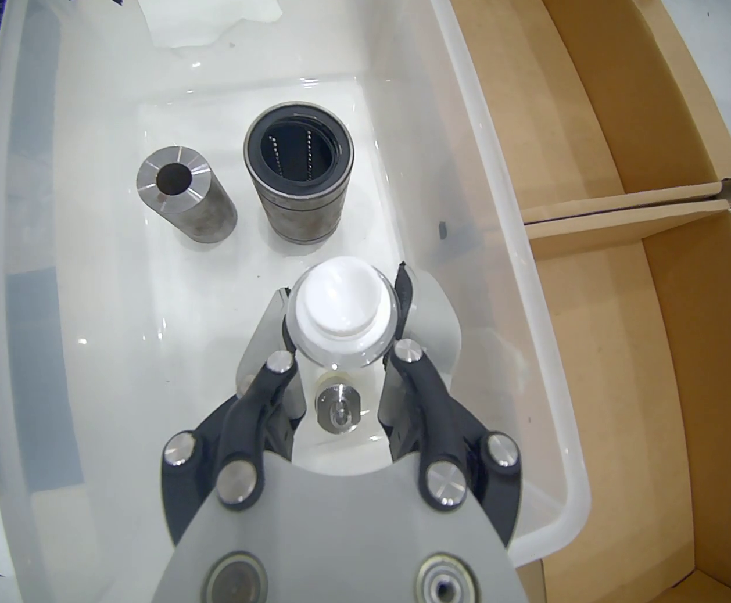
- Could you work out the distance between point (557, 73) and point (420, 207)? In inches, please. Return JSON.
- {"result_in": 8.9}
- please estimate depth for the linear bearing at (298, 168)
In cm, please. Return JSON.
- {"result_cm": 16.3}
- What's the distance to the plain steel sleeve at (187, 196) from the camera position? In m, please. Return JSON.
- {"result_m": 0.135}
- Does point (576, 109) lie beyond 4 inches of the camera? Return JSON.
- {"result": true}
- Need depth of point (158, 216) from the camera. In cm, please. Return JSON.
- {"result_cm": 17.8}
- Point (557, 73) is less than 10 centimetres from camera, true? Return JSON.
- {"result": false}
